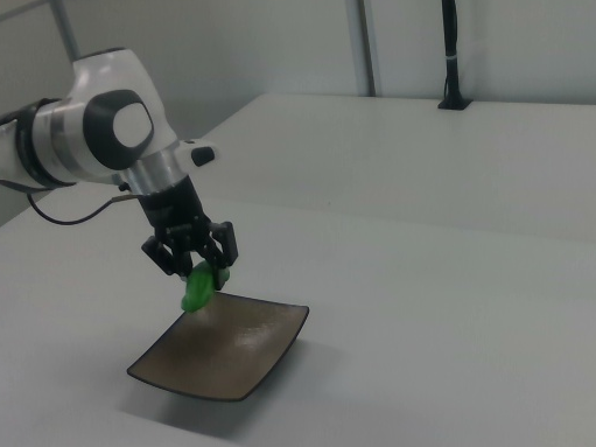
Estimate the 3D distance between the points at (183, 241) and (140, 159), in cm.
14.1
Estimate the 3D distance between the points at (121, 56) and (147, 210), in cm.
20.3
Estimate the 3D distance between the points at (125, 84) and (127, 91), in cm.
1.0
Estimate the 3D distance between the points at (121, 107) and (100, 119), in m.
0.03
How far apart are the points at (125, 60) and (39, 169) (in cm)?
16.9
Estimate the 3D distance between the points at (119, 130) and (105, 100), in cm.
3.8
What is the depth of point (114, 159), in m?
0.82
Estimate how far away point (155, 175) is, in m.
0.92
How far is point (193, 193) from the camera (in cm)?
96.9
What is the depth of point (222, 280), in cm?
102.4
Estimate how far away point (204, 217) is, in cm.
98.7
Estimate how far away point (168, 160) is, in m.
0.92
